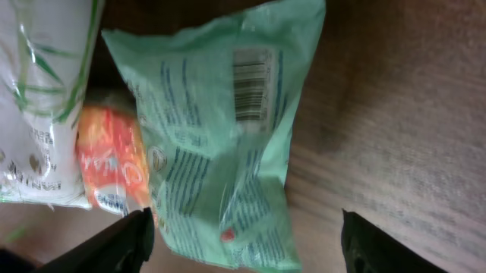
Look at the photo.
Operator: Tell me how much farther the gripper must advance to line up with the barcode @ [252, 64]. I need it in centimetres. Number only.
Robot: 0.8
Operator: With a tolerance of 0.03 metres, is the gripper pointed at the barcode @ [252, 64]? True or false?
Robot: False
